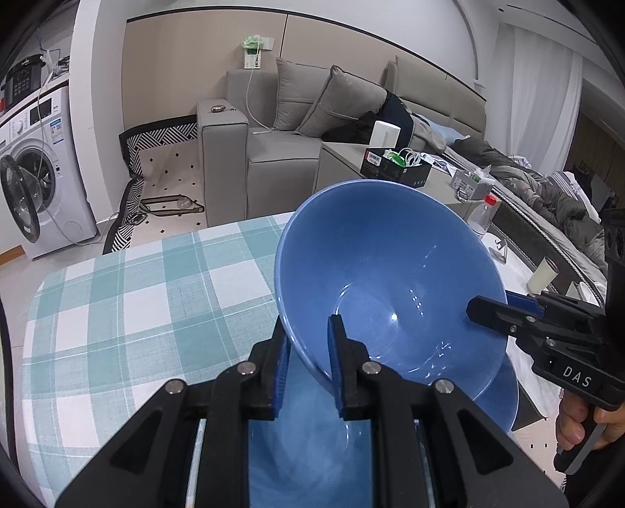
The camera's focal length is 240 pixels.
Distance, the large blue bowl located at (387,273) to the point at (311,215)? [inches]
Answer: roughly 3.6 inches
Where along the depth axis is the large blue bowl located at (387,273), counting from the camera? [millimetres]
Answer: roughly 202 millimetres
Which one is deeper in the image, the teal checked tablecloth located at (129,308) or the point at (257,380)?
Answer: the teal checked tablecloth located at (129,308)
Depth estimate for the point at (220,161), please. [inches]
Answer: roughly 32.6 inches
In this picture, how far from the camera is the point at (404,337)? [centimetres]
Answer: roughly 18.3 centimetres
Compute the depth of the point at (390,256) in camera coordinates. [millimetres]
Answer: roughly 200 millimetres
